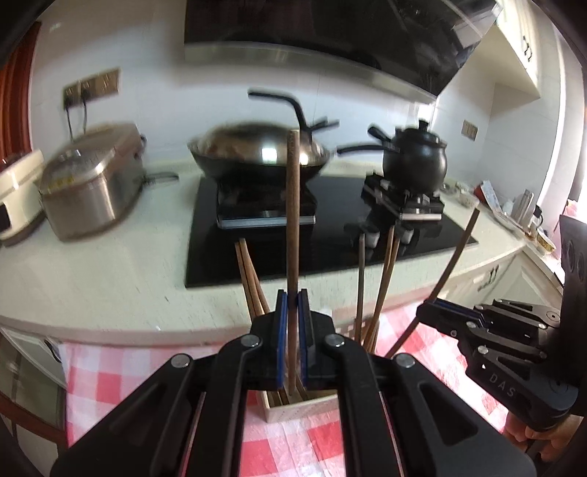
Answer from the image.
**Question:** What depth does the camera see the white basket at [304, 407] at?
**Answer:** 17.5cm

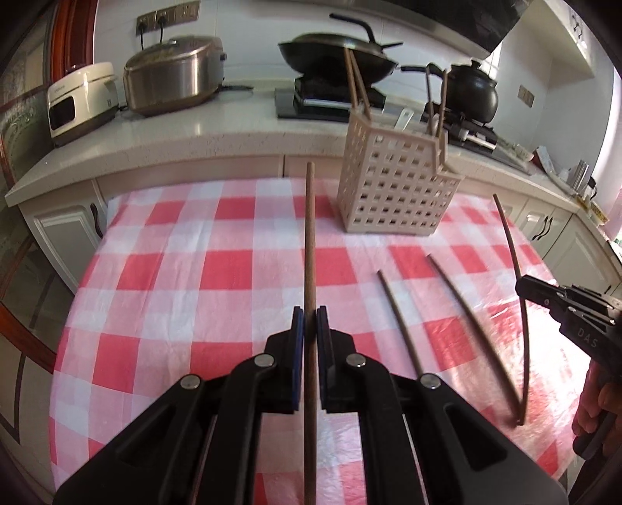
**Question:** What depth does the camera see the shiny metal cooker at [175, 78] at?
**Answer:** 36.6cm

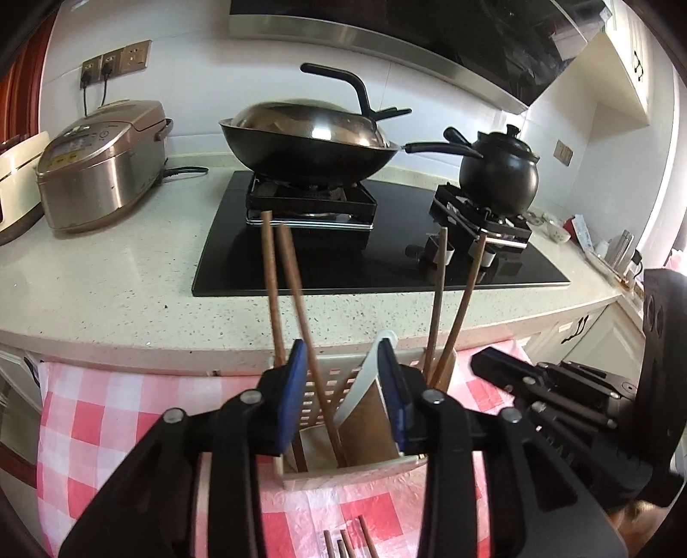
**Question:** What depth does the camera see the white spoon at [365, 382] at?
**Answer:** 18.6cm

